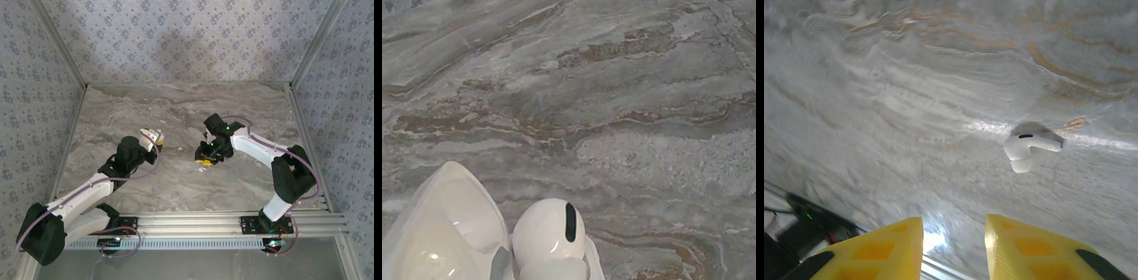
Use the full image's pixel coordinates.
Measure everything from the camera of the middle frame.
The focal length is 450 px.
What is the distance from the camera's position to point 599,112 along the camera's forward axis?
36.9 centimetres

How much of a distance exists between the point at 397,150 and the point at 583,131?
5.88 inches

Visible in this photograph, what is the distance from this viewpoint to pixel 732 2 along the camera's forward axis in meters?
0.472

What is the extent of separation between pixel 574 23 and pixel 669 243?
0.262 meters

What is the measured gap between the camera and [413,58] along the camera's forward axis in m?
0.435

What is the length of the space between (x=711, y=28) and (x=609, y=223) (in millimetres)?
244

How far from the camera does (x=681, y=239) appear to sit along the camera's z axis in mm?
283

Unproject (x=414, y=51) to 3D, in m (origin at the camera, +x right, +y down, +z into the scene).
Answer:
(-0.154, -0.087, 0.443)

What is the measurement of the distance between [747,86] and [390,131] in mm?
299

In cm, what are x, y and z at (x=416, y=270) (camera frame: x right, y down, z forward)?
(-2.1, 1.8, 5.8)

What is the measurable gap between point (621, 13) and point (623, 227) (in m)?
0.255

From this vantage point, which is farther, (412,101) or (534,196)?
(412,101)

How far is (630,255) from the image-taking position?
0.277m

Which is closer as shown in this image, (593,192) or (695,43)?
(593,192)

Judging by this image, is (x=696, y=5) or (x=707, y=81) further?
(x=696, y=5)

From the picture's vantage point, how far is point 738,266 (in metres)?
0.269

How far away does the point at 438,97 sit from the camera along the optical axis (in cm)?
39.2

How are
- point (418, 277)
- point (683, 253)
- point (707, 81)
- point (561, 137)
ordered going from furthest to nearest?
point (707, 81), point (561, 137), point (683, 253), point (418, 277)

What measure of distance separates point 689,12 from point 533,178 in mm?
255

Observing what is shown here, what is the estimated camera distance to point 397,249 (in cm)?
5.8

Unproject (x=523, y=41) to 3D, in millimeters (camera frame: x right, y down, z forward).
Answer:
(-45, -95, 444)

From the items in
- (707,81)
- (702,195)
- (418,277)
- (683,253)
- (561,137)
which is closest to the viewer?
(418,277)

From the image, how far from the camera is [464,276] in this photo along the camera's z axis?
64 mm
